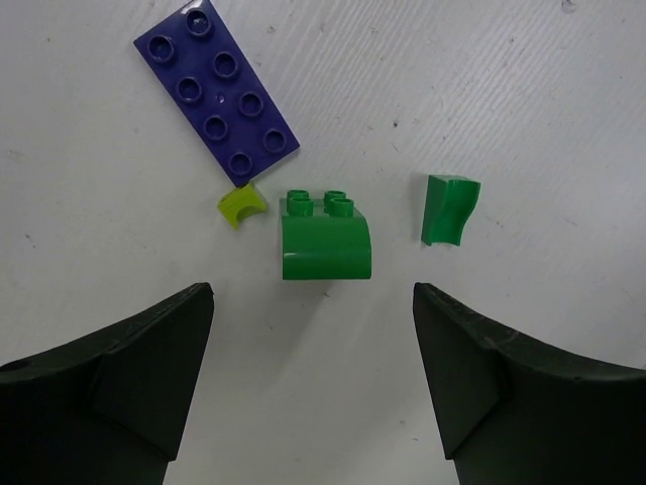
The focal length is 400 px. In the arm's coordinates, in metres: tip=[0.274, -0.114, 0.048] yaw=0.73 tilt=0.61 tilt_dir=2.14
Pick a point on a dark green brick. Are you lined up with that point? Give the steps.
Dark green brick: at (325, 240)
Going straight down, the gripper lands at: (304, 260)
Offset right in the picture ≈ 0.005 m
Offset up in the picture ≈ 0.021 m
Picture right, in the arm's axes = (cos(yaw), sin(yaw)) = (cos(0.73), sin(0.73)) = (0.745, 0.667)
Picture up, in the arm's axes = (-sin(yaw), cos(yaw)) = (-0.667, 0.745)
Move = offset right × picture right + offset up × picture up = 0.005 × (0.745, 0.667) + 0.021 × (-0.667, 0.745) = (-0.010, 0.019) m
Target = tip + move = (0.274, -0.114) + (-0.010, 0.019) = (0.264, -0.095) m
Length of the move = √((-0.010)² + 0.019²) = 0.021 m
Lined up (within 0.02 m)? 0.021 ≥ 0.02, so no
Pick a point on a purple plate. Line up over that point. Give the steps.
Purple plate: at (216, 91)
Going straight down, the gripper lands at: (304, 260)
Offset right in the picture ≈ -0.032 m
Offset up in the picture ≈ 0.072 m
Picture right, in the arm's axes = (cos(yaw), sin(yaw)) = (cos(0.73), sin(0.73)) = (0.745, 0.667)
Picture up, in the arm's axes = (-sin(yaw), cos(yaw)) = (-0.667, 0.745)
Move = offset right × picture right + offset up × picture up = -0.032 × (0.745, 0.667) + 0.072 × (-0.667, 0.745) = (-0.072, 0.032) m
Target = tip + move = (0.274, -0.114) + (-0.072, 0.032) = (0.202, -0.082) m
Length of the move = √((-0.072)² + 0.032²) = 0.079 m
Lined up before the move (within 0.02 m)? 0.079 ≥ 0.02, so no
